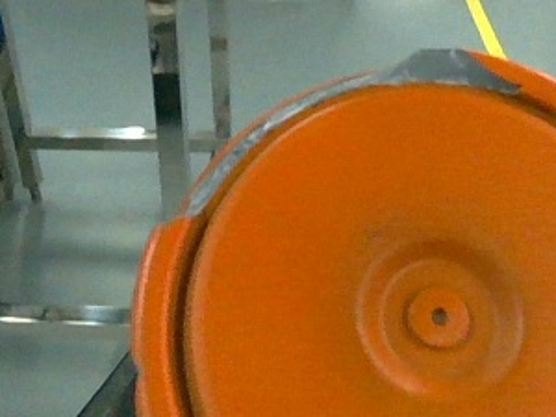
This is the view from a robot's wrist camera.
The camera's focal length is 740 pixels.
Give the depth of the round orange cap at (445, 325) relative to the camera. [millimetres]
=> ~68 mm
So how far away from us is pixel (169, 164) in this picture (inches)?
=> ~40.4 in
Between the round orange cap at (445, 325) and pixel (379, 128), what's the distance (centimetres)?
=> ~1.9 cm
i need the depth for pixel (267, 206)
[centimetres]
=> ~6.8 cm
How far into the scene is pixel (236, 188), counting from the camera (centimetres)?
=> ~6.8 cm
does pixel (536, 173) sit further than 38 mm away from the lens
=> Yep
